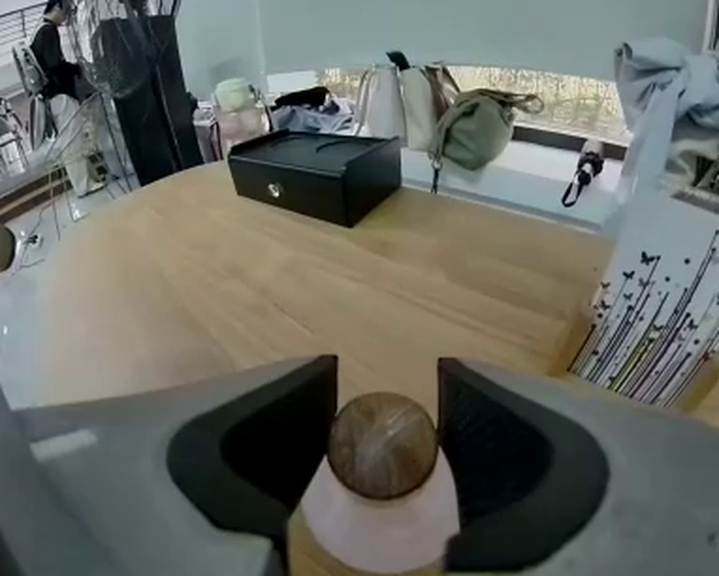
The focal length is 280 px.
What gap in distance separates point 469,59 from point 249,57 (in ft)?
3.75

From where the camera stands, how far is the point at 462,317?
0.23m

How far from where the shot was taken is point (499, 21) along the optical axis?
53.3 cm

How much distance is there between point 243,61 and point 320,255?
5.027ft

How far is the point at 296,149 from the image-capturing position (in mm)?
397

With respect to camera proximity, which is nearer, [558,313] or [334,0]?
[558,313]

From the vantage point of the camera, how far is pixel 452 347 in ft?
0.70

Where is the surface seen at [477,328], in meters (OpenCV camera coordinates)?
(0.093, 0.035, 0.220)

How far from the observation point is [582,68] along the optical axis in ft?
1.63

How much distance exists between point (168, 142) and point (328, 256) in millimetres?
916

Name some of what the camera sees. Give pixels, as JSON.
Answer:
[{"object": "small pink container", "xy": [379, 520]}, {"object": "round brown knob", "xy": [383, 441]}]

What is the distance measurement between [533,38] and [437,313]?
2.847 feet

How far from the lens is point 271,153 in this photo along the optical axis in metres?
0.40

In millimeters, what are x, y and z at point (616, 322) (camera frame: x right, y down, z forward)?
(153, 29, 138)

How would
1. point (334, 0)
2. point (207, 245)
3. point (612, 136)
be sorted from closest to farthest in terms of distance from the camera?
point (207, 245) < point (612, 136) < point (334, 0)

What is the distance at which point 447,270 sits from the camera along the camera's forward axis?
0.896ft

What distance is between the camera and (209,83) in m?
1.43

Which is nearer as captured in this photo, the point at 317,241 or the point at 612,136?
the point at 317,241
